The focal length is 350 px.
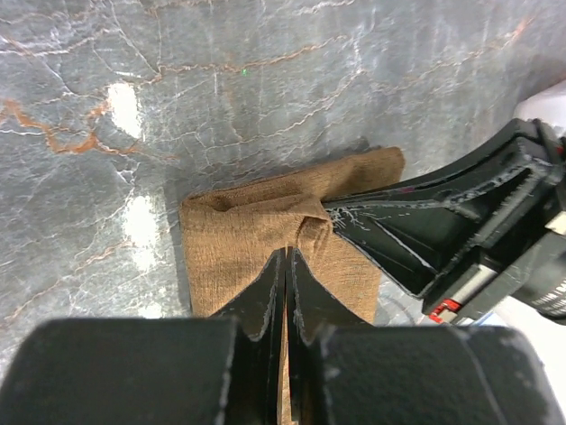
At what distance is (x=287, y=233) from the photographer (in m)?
0.189

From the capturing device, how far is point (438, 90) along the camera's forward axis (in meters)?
0.268

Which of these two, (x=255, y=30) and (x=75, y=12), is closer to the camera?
(x=75, y=12)

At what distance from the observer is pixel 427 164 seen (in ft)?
0.988

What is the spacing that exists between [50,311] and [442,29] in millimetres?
287

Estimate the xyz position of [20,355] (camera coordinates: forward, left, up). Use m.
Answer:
(0.033, 0.024, -0.013)

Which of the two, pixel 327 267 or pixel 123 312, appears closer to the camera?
pixel 123 312

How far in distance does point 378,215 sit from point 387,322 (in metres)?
0.221

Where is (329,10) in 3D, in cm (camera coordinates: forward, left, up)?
(18.1, -2.4, 10.4)

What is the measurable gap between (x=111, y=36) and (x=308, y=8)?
0.311 ft

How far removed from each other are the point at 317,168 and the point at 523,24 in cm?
25.6

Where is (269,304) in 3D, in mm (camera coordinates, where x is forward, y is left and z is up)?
(89, 3, -23)

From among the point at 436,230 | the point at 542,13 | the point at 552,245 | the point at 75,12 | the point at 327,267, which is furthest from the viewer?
the point at 542,13

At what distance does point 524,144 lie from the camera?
151 mm

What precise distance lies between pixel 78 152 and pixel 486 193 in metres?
0.178

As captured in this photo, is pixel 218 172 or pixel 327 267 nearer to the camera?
pixel 218 172

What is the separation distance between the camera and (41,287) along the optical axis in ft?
0.492

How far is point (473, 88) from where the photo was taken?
299mm

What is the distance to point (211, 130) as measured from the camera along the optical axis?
0.168 meters

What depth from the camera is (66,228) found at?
0.147 m

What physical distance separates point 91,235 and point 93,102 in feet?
0.186

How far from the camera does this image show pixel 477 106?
314 millimetres

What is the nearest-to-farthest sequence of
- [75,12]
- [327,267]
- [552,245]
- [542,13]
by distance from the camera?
1. [75,12]
2. [552,245]
3. [327,267]
4. [542,13]
